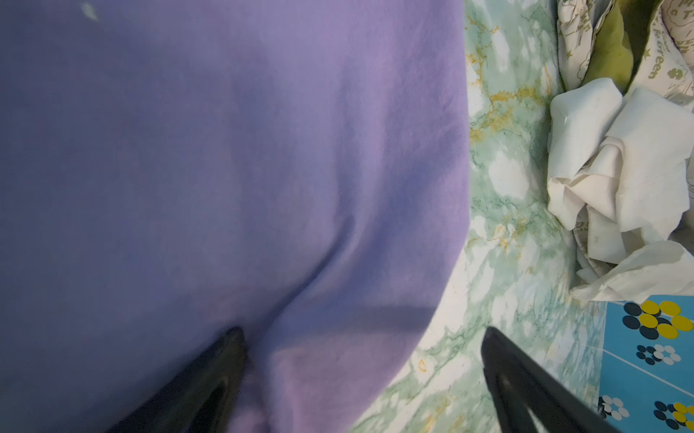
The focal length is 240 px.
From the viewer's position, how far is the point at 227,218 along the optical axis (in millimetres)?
96

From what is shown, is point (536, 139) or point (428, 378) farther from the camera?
point (536, 139)

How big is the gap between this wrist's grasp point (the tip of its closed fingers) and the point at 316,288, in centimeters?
3.0

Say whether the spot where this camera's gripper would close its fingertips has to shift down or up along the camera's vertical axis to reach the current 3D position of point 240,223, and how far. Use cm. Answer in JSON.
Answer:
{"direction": "up", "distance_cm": 4.3}

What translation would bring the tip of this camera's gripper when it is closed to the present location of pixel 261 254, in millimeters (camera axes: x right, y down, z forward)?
(-42, -30, 10)

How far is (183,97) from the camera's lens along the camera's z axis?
84 millimetres

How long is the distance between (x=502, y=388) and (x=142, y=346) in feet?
0.41

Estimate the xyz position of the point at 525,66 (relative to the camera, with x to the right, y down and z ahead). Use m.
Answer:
(0.162, -0.125, 0.238)

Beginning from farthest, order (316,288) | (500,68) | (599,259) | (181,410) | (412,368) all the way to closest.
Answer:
(599,259)
(500,68)
(412,368)
(316,288)
(181,410)

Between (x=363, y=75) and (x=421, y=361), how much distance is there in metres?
0.18

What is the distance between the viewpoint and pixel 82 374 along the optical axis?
0.08 m

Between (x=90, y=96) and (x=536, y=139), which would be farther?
(x=536, y=139)

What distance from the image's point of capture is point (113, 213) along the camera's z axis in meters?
0.08

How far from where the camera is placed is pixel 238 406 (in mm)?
98

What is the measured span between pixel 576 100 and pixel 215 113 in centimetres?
32.5

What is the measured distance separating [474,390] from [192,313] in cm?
24.2

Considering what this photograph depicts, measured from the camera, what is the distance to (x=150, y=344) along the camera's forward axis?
3.35 inches

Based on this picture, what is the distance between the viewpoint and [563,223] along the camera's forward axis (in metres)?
0.32

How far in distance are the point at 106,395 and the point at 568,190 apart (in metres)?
0.42

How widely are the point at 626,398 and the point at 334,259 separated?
0.87m

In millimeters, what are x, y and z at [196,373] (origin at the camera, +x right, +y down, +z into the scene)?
(-48, 46, 70)

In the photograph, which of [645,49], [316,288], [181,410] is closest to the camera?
[181,410]

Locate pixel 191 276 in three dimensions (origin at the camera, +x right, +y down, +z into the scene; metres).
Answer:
(-0.064, 0.026, 0.091)

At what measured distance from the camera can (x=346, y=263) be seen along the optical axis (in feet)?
0.39

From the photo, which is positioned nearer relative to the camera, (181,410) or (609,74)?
(181,410)

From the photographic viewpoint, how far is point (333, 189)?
11.4cm

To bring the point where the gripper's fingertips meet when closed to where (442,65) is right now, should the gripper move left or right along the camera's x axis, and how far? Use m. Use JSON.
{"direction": "right", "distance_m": 0.040}
